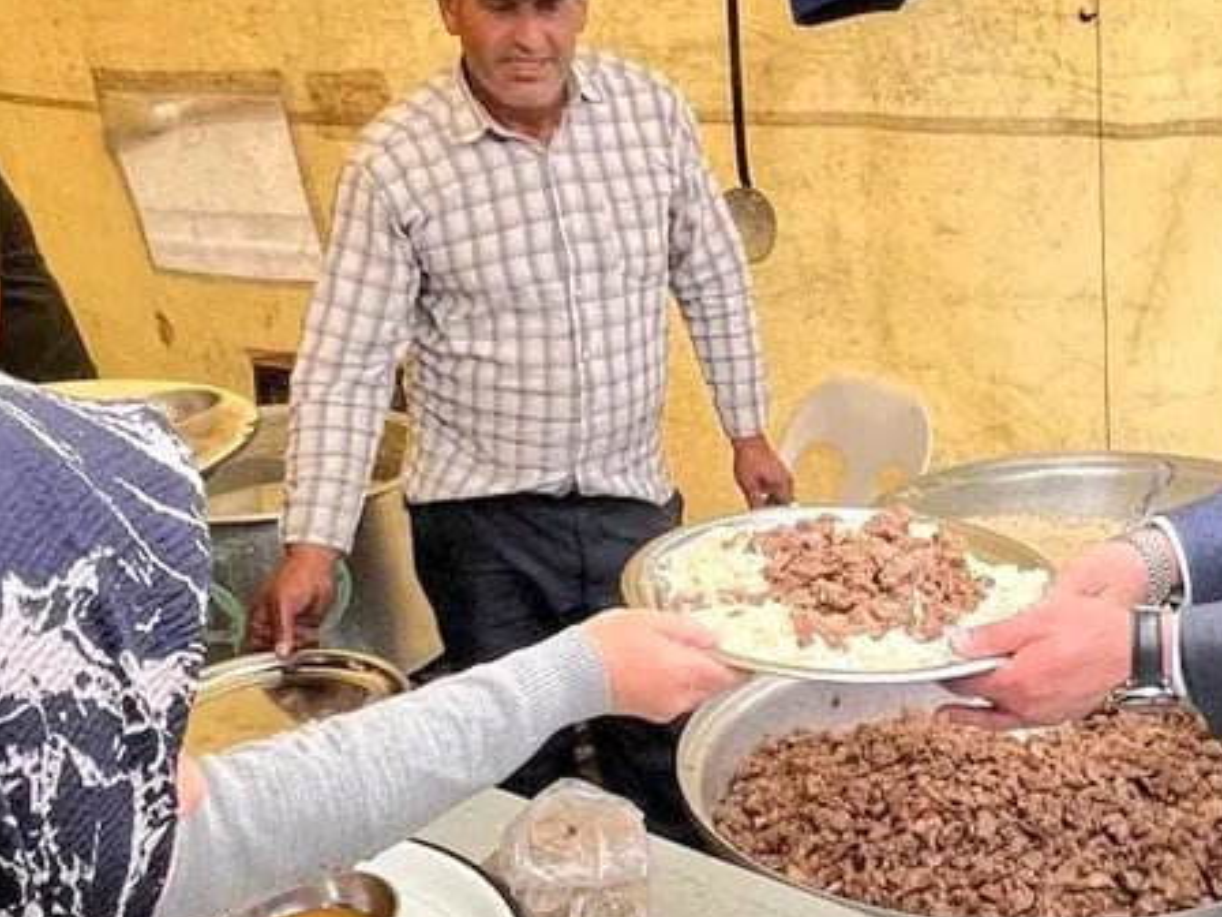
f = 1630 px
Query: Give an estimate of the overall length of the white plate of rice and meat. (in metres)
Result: 0.35 meters
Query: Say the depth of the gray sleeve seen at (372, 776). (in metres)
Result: 0.91 meters
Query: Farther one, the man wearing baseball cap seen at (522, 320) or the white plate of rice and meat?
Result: The man wearing baseball cap
